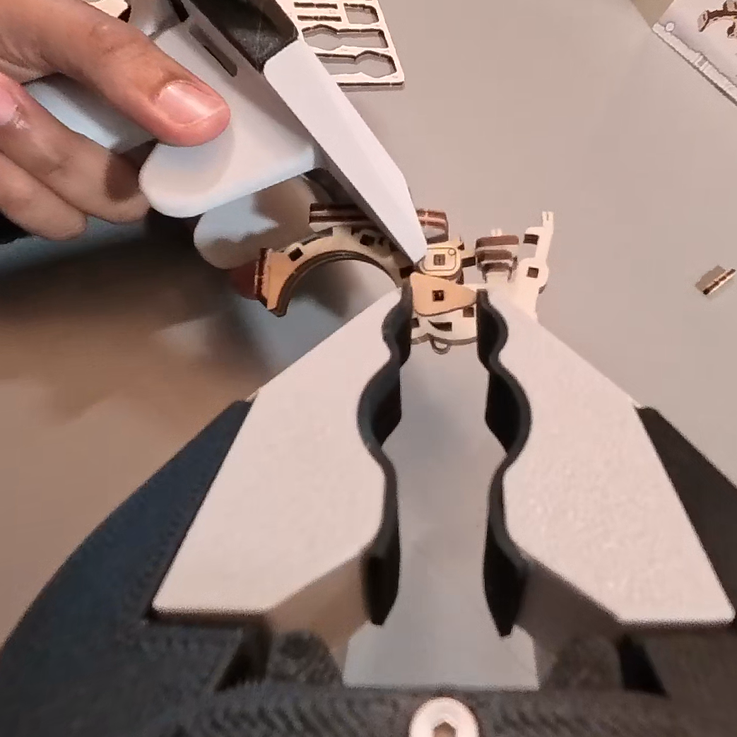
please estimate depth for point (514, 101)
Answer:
0.279 meters
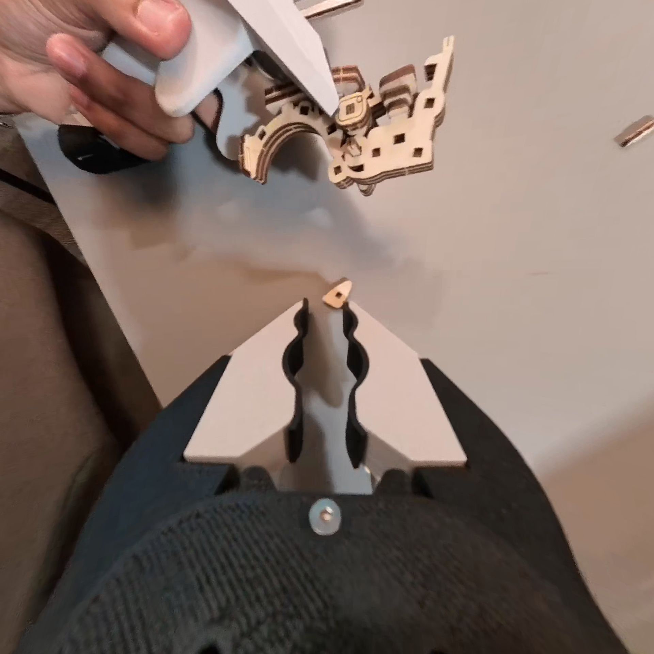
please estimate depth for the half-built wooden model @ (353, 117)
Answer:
0.100 meters
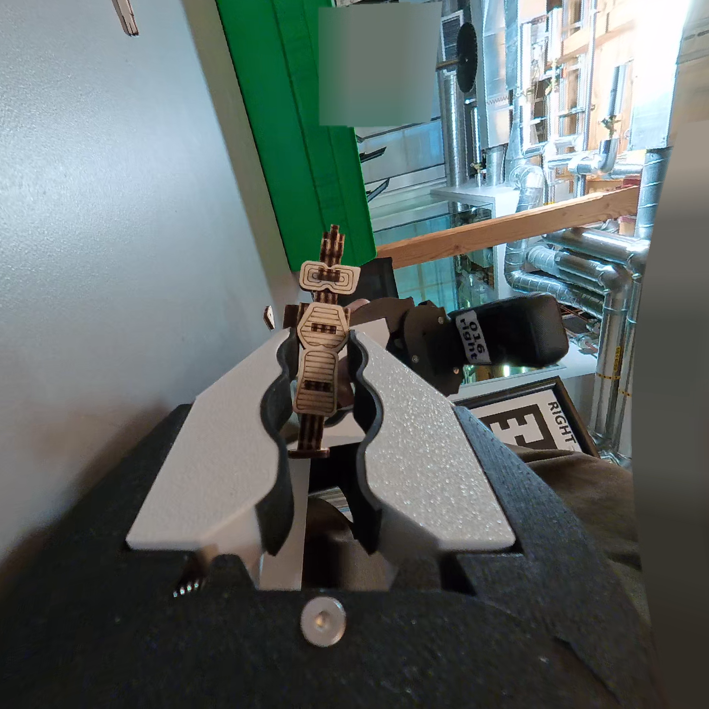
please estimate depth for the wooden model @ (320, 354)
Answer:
0.135 meters
